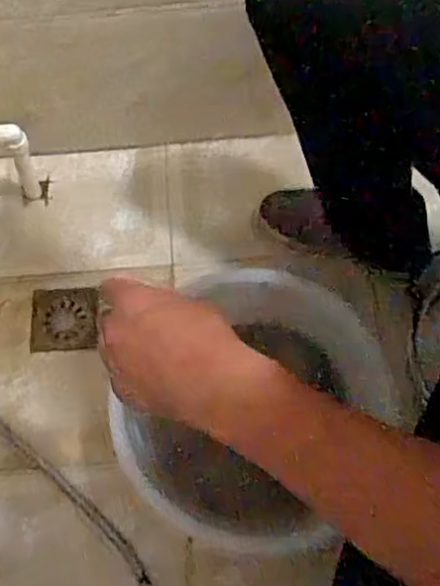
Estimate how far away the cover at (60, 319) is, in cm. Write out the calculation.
Endpoints: (30, 319), (96, 319)
Real size ≈ 10.2 cm
Size in the image = 96 − 30 = 66 px
Focal length ≈ 650 px
Depth = focal length × real size / size in the image = 650 × 10.2 / 66 = 100.5 cm
